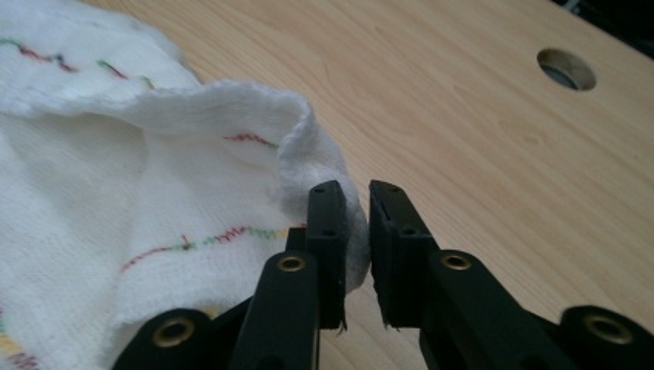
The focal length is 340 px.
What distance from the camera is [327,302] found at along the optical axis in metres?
0.074

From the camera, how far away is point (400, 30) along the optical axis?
0.260m

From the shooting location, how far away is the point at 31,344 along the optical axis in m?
0.105

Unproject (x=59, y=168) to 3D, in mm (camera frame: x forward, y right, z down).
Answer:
(153, -122, -7)

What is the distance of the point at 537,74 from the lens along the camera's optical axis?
25.9 cm

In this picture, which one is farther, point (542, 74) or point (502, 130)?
point (542, 74)

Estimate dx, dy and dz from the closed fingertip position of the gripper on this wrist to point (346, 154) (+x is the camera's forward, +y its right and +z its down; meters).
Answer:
(0.080, 0.003, -0.024)

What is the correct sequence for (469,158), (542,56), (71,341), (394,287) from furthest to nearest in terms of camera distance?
(542,56), (469,158), (71,341), (394,287)

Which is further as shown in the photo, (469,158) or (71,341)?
(469,158)

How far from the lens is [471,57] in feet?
0.842

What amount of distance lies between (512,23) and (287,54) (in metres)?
0.207

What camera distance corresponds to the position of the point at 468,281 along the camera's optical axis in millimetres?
63

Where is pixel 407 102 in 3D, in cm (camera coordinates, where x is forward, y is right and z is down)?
(22.2, 5.4, -5.4)

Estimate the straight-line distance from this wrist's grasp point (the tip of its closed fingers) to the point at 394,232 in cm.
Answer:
3.6

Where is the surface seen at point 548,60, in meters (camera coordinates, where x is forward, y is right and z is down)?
(0.283, 0.189, -0.106)

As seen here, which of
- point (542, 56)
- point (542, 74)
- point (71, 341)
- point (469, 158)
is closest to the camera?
point (71, 341)

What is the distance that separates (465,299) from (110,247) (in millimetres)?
132

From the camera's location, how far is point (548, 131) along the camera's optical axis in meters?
0.229

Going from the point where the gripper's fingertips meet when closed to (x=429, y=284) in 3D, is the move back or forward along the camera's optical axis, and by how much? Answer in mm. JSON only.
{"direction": "back", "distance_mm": 44}

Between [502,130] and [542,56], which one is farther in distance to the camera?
[542,56]

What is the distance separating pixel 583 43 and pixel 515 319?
0.343m

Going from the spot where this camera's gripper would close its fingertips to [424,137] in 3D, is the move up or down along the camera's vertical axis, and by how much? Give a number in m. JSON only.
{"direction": "up", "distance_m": 0.036}

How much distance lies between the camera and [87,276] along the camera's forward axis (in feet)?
0.399

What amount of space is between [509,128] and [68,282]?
0.821 feet

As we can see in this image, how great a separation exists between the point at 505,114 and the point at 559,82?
3.33 inches

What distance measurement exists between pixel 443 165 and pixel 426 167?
0.037ft

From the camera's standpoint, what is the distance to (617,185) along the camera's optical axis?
0.214 m
